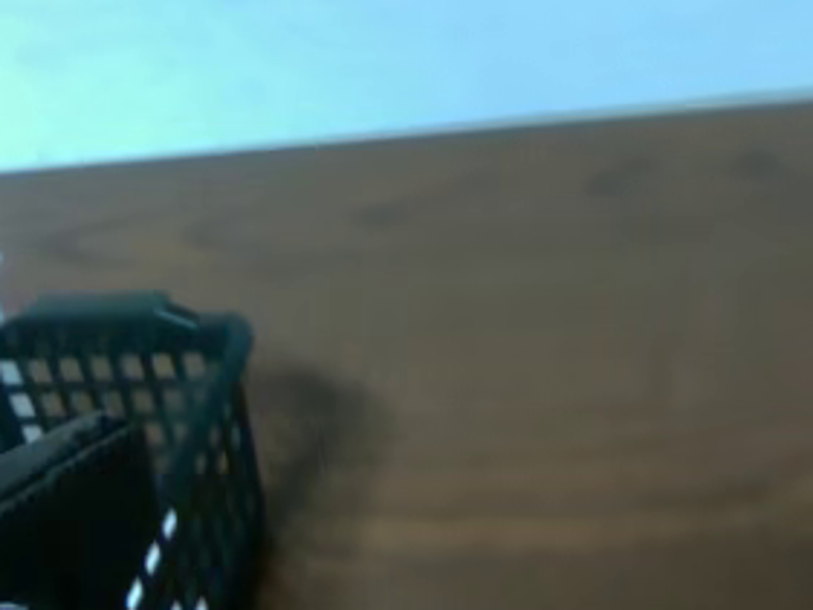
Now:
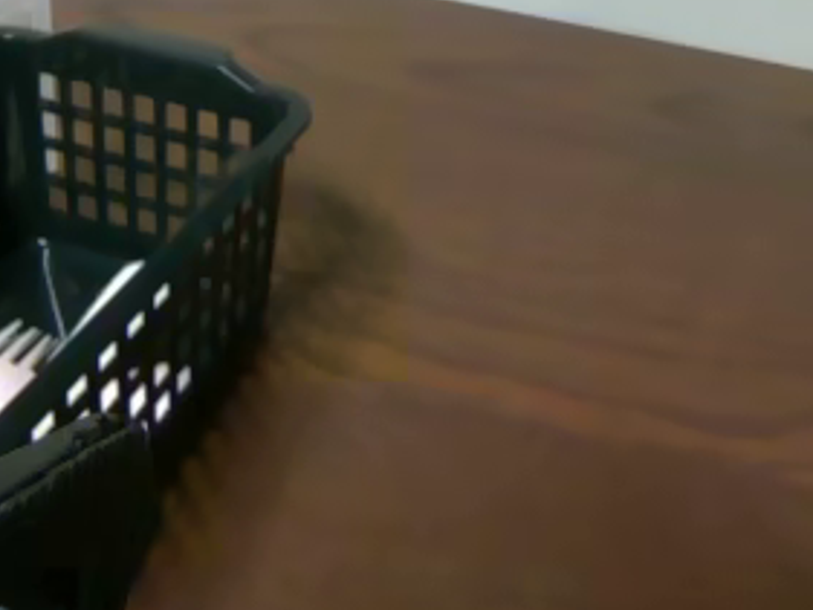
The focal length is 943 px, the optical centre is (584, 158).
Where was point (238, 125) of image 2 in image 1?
[191, 358]
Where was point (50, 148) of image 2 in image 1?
[26, 426]
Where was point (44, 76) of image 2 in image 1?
[2, 363]
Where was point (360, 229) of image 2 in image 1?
[339, 404]
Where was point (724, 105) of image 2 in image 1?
[656, 168]
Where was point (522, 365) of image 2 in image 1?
[516, 497]
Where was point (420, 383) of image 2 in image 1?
[426, 544]
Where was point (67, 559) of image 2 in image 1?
on the gripper
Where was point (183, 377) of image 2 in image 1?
out of view
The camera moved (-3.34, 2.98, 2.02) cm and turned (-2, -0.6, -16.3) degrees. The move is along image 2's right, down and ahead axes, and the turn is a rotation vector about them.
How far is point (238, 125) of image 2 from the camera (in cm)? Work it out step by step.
In image 1: (191, 358)
Lens distortion: small
Without the rotation = (191, 358) rotated by (2, 0.6, 16.3) degrees = (169, 208)
Parallax in y = 208 - 125 = 83 px
Pixels from centre = 208 - 158 = 50 px
Depth = (focal length * move down - pixels from centre * move ahead) / parallax = (943 * 2.98 - 50 * 2.02) / 83 = (2810.14 - 101) / 83 = 2709.14 / 83 = 32.6 cm
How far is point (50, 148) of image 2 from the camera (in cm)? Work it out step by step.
In image 1: (26, 426)
Lens distortion: small
Without the rotation = (26, 426) rotated by (2, 0.6, 16.3) degrees = (-5, 226)
Parallax in y = 226 - 148 = 78 px
Pixels from centre = 226 - 158 = 68 px
Depth = (focal length * move down - pixels from centre * move ahead) / parallax = (943 * 2.98 - 68 * 2.02) / 78 = (2810.14 - 137.36) / 78 = 2672.78 / 78 = 34.3 cm
